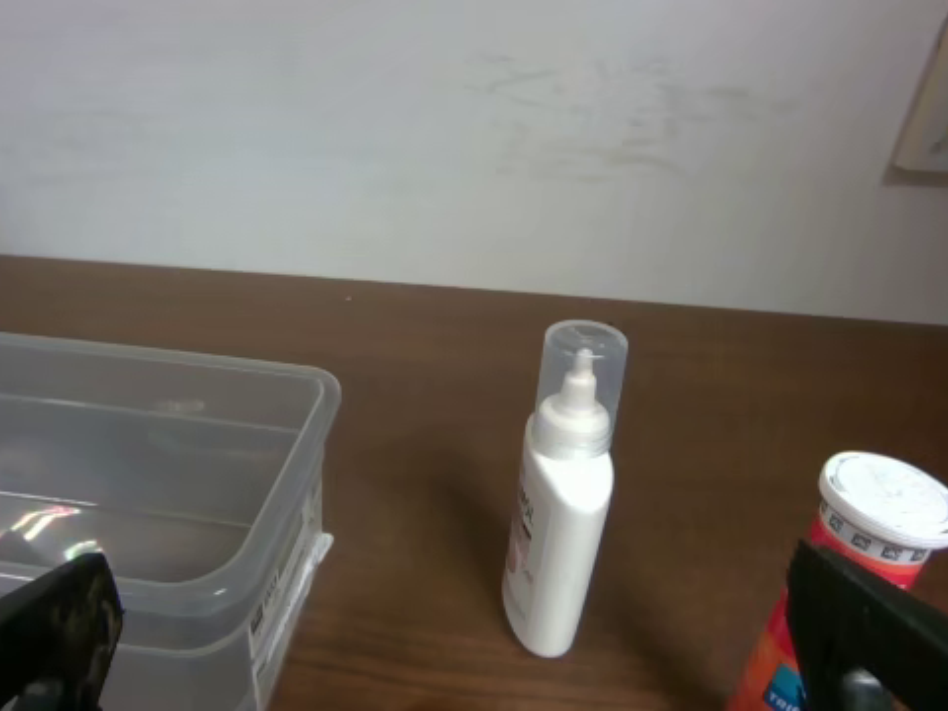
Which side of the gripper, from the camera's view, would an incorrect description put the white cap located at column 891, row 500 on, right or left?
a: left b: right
a: left
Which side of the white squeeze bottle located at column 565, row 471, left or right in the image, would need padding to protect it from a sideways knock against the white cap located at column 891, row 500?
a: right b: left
a: right
